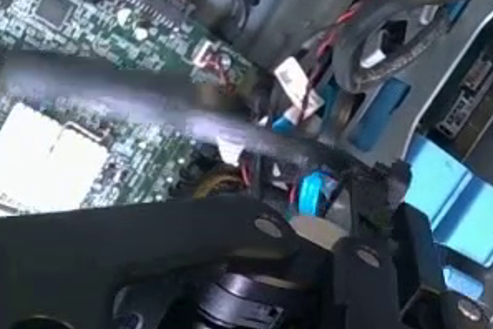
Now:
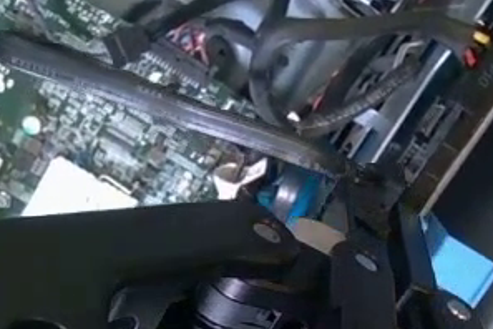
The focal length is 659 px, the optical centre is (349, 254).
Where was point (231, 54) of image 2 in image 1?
out of view
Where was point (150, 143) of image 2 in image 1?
hidden
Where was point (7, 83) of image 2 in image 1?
out of view
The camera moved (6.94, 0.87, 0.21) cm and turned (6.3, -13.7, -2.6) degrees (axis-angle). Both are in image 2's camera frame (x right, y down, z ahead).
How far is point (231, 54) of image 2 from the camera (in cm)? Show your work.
Same point in image 1: out of view, so can't triangulate
Estimated depth: about 31.7 cm
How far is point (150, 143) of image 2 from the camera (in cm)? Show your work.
Same point in image 1: hidden, so can't triangulate
Estimated depth: about 32.2 cm
